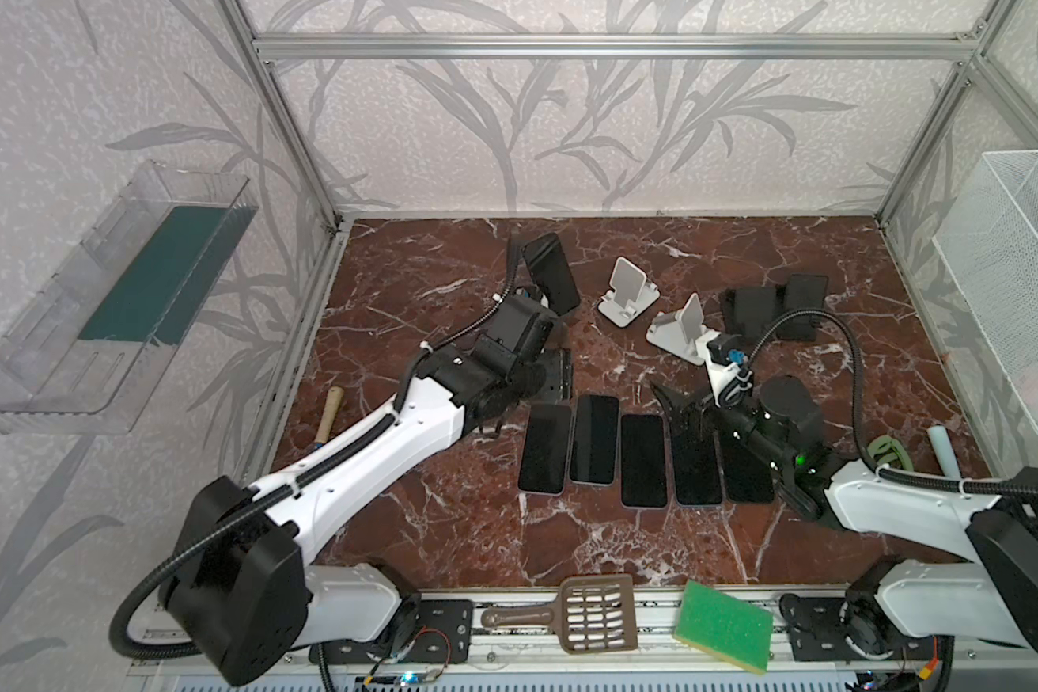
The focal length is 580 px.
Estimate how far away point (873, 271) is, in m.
1.161
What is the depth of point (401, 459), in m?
0.514
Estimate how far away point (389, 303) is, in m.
1.105
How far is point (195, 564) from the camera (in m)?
0.426
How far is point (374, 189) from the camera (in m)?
1.238
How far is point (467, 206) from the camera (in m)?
1.281
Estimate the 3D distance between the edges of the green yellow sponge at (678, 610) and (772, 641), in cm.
12.2
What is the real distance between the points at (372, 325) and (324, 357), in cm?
9.6
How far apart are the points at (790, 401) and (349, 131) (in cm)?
92.4
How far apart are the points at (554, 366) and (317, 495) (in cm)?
34.4
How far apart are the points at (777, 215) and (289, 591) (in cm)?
110.8
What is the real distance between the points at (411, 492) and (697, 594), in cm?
43.4
